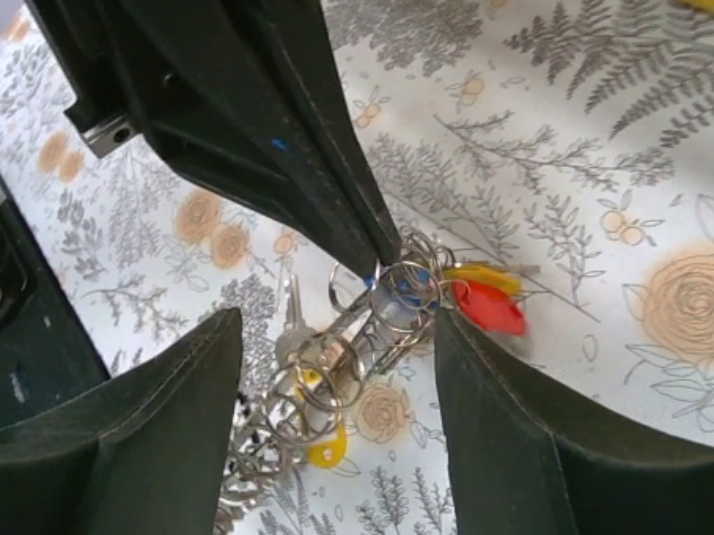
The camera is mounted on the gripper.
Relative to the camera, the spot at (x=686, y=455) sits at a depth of 2.6 inches.
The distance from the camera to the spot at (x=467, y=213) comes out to 11.7 inches.
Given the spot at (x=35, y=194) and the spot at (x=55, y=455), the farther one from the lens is the spot at (x=35, y=194).
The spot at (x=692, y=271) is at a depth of 9.5 inches.
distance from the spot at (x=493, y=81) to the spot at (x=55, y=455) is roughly 11.6 inches
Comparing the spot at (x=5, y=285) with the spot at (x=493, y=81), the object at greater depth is the spot at (x=5, y=285).
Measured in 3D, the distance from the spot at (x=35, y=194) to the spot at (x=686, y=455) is 21.8 inches.
